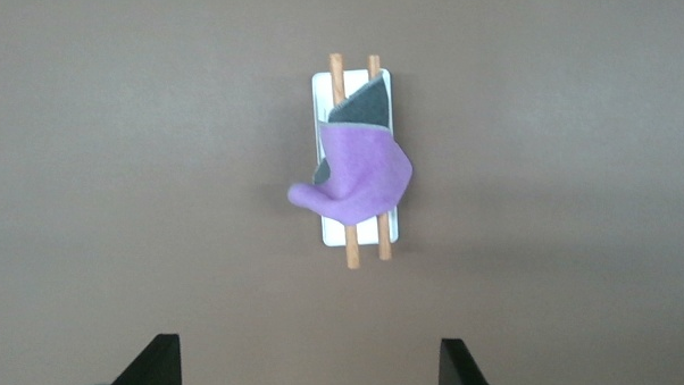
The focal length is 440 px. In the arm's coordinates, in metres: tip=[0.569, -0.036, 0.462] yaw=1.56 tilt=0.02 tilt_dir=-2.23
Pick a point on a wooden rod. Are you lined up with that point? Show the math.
Wooden rod: at (336, 59)
Spot straight below the gripper: (336, 213)
Gap right in the picture ≈ 0.006 m
Gap up in the picture ≈ 0.185 m
Picture right, in the arm's axes = (cos(yaw), sin(yaw)) = (cos(1.56), sin(1.56)) = (0.011, 1.000)
Picture up, in the arm's axes = (-sin(yaw), cos(yaw)) = (-1.000, 0.011)
Move = gap right × picture right + gap up × picture up = 0.006 × (0.011, 1.000) + 0.185 × (-1.000, 0.011) = (-0.185, 0.008) m
Goal = tip + move = (0.569, -0.036) + (-0.185, 0.008) = (0.384, -0.028) m
Length of the move = √((-0.185)² + 0.008²) = 0.185 m
Lined up (within 0.02 m)? 0.185 ≥ 0.02, so no
